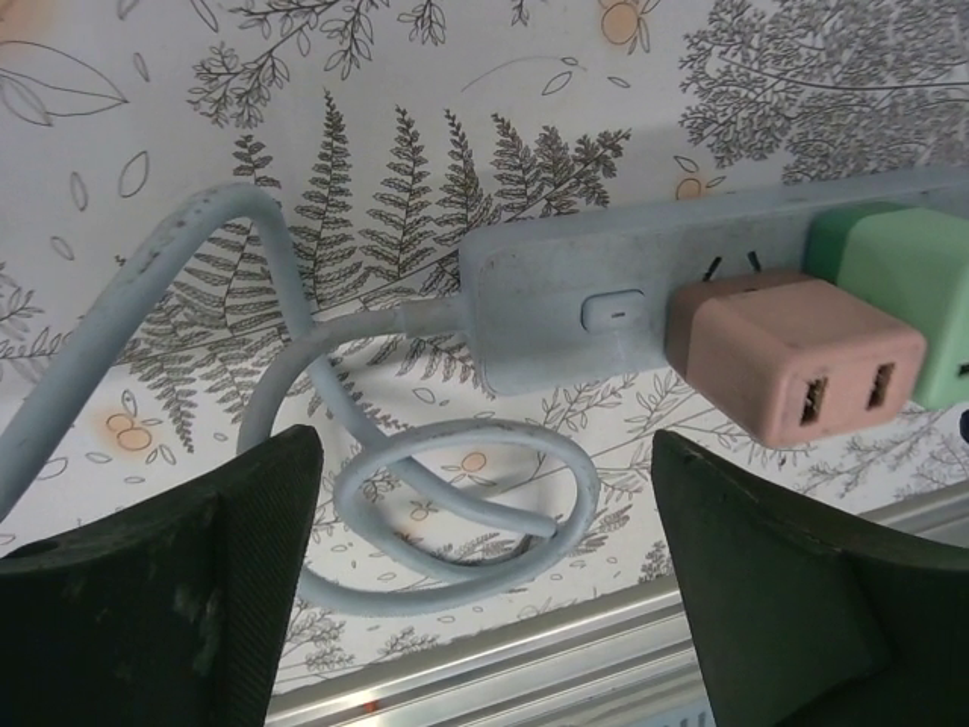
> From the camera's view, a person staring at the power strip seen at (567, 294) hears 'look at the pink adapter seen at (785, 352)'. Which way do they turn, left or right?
right
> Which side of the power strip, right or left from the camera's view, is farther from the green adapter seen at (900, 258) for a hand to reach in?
left
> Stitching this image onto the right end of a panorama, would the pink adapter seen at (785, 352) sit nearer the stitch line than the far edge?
no
